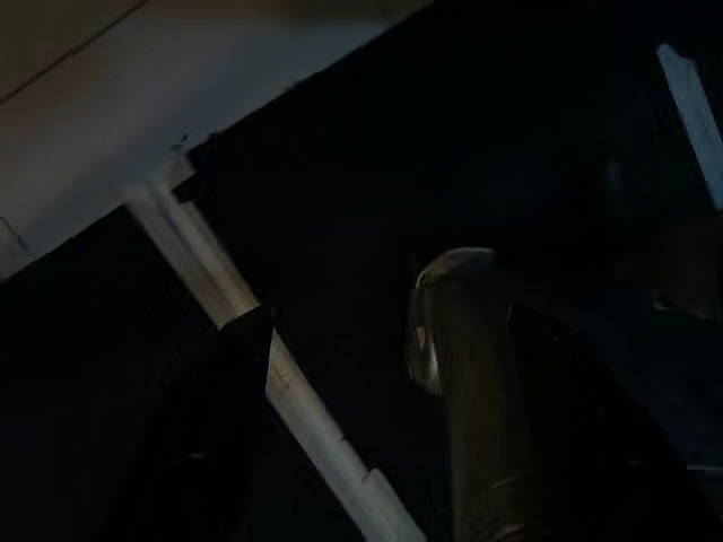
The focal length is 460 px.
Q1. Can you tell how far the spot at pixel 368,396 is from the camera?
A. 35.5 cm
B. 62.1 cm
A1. B.

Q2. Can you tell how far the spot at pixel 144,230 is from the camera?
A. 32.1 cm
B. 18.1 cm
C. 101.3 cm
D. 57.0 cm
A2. D.

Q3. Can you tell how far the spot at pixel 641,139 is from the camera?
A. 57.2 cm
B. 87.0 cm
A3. A.

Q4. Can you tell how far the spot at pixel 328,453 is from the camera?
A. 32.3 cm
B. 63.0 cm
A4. B.

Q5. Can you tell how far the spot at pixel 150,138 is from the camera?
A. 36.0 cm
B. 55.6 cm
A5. B.

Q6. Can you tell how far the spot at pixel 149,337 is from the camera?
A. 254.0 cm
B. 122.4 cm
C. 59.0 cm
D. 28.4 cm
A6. C.

